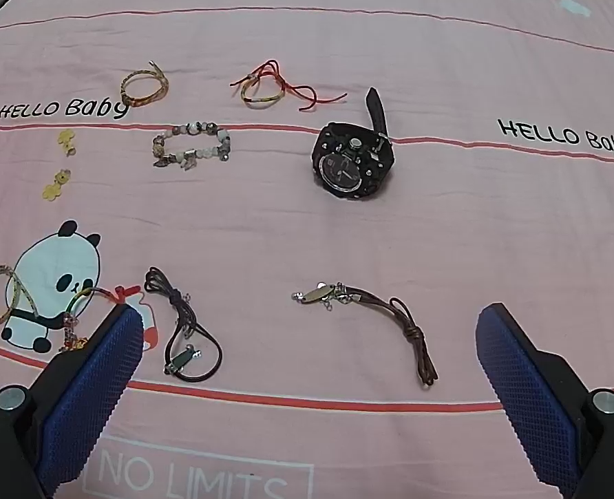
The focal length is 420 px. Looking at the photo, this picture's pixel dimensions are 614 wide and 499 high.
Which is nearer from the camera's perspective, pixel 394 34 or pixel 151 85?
pixel 151 85

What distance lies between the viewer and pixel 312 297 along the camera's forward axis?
11.99 inches

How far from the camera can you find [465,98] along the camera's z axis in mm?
422

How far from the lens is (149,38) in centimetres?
47.6

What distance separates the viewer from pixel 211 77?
0.433m

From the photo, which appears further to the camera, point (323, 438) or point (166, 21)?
point (166, 21)

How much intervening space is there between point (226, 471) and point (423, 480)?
4.97 inches

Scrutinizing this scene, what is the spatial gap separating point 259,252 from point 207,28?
0.341 metres

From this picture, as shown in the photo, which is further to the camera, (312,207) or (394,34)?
(394,34)

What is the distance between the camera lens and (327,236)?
0.334 meters

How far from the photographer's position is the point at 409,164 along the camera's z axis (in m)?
0.373

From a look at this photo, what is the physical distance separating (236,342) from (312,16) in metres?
0.430

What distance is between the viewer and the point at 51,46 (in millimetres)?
477

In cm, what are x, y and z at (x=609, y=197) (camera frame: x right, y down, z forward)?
(31.5, -4.5, 35.7)

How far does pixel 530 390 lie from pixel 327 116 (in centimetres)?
35.8

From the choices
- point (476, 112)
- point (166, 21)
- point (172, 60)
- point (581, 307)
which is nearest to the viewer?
point (581, 307)

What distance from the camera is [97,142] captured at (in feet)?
1.260

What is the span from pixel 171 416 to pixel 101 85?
0.375 meters

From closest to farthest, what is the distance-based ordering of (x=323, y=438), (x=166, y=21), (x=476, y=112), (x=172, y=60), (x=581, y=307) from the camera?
(x=323, y=438) → (x=581, y=307) → (x=476, y=112) → (x=172, y=60) → (x=166, y=21)

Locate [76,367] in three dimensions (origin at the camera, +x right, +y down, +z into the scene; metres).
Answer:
(-0.052, 0.028, 0.084)

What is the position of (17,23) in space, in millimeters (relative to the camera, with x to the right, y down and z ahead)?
(-503, -371, 523)

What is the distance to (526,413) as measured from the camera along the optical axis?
8.6 centimetres

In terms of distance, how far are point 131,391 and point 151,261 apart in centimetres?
10.4
